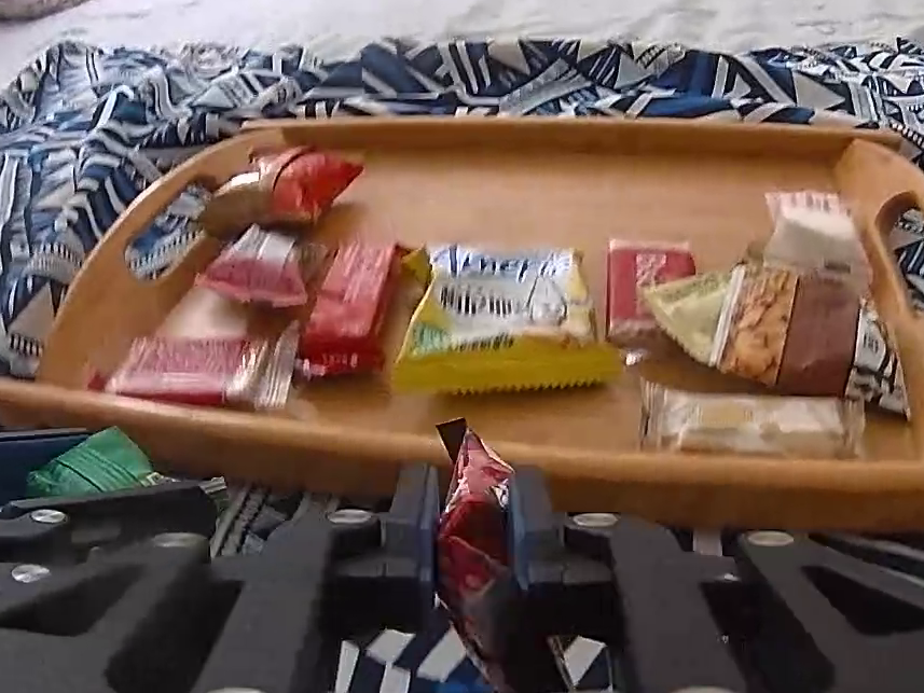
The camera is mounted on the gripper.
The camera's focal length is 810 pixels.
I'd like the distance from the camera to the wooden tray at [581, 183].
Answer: 39.9 centimetres.
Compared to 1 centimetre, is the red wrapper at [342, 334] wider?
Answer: Yep.
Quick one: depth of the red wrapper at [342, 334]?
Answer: 28.6 centimetres.
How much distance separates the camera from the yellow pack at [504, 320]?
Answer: 28.4 centimetres.
